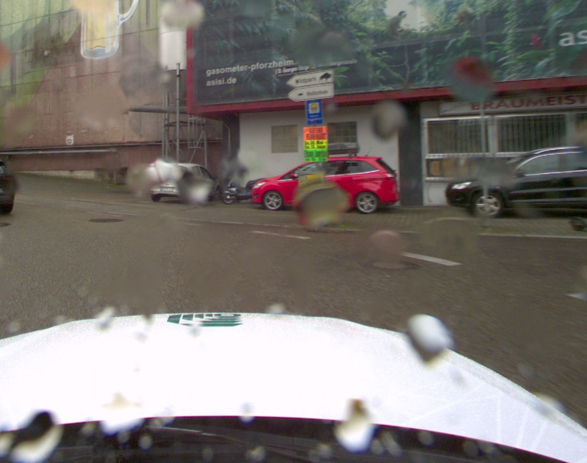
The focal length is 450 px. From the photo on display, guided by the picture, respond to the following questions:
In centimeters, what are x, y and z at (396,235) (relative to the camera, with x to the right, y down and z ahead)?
(190, 2, 964)

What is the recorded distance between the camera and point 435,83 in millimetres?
13827

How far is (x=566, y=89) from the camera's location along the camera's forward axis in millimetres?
13878

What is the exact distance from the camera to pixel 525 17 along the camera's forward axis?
1304 cm

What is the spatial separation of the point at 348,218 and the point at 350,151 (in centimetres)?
273

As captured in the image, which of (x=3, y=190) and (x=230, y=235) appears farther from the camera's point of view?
(x=3, y=190)

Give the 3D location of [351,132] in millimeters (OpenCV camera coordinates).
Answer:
(1830, -3320, 15724)

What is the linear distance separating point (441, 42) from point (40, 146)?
84.5 ft

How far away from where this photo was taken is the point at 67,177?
27.0 meters

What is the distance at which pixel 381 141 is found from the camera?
15.5 meters

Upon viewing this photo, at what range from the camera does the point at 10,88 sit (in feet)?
93.0

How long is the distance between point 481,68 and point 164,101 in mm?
15767

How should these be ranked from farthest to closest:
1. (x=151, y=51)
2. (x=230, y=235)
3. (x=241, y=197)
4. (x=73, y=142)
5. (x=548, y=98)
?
1. (x=73, y=142)
2. (x=151, y=51)
3. (x=241, y=197)
4. (x=548, y=98)
5. (x=230, y=235)

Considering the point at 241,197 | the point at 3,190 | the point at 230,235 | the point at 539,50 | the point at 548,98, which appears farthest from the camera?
the point at 241,197

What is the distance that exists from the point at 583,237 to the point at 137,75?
76.9 ft

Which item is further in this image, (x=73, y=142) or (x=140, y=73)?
(x=73, y=142)

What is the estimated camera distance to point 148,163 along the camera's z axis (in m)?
25.9

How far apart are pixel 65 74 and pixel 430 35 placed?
23695 mm

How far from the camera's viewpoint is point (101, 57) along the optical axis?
1023 inches

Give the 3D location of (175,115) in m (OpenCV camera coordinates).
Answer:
(-7.07, -6.65, 25.29)

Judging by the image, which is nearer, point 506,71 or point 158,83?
point 506,71

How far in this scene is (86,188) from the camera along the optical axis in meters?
21.6

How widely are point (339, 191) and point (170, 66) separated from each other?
12.7 m
